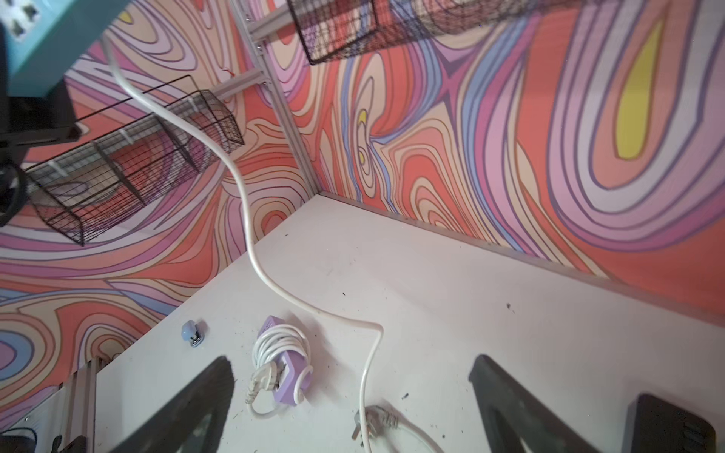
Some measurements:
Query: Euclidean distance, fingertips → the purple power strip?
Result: The fingertips are 12.8 inches from the purple power strip.
